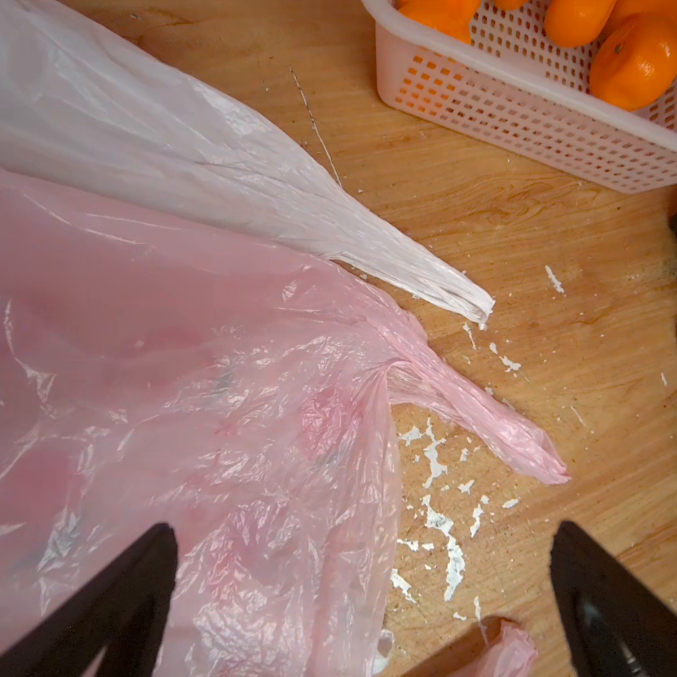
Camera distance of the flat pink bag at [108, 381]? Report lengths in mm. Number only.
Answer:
211
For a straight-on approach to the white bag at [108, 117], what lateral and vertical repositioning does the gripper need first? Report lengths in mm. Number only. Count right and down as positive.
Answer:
(-142, -91)
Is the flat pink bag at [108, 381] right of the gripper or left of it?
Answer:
left
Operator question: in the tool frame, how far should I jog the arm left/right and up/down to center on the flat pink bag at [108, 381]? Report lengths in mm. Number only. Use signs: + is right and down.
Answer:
(-142, 32)
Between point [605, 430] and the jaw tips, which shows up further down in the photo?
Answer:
the jaw tips
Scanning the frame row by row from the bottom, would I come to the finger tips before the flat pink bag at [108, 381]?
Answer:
yes
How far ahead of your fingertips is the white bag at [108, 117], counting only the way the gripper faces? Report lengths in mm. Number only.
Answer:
176
